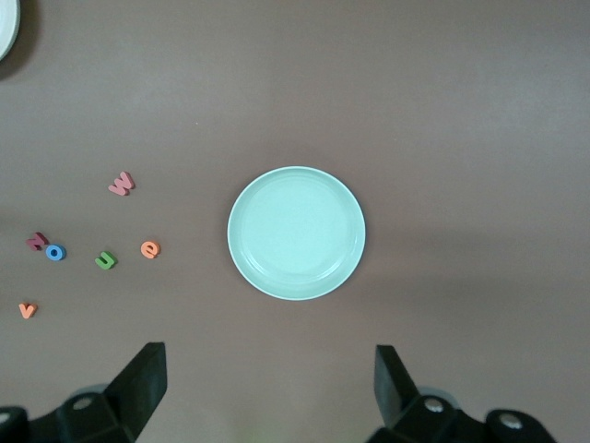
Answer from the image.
At what distance from the camera does the point at [494, 368] appear?
Answer:
approx. 58.1 cm
Taking the point at [552, 109] as the reference, how far behind it is the point at [527, 364] in depth?
Answer:
approx. 8.4 cm
Depth reading at the point at [318, 334]?
Answer:
approx. 57.5 cm
Depth of the point at [259, 309] from the viewer?
Answer:
approx. 56.8 cm
I want to know how far the point at [112, 174] is from the camera.
Answer:
approx. 52.6 cm
distance from camera to the point at [45, 129]?
Answer:
approx. 51.4 cm
